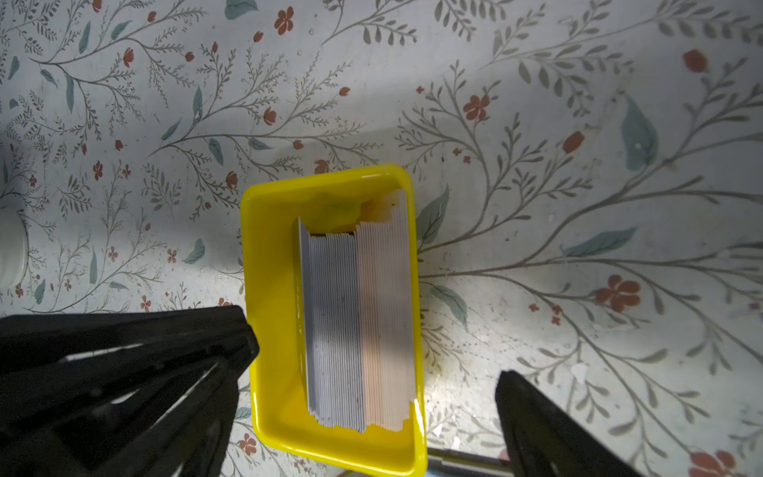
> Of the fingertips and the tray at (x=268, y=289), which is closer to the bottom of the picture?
the fingertips
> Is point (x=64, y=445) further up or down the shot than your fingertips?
down
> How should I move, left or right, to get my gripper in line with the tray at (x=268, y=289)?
left
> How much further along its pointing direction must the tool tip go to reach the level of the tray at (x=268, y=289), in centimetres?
5.8
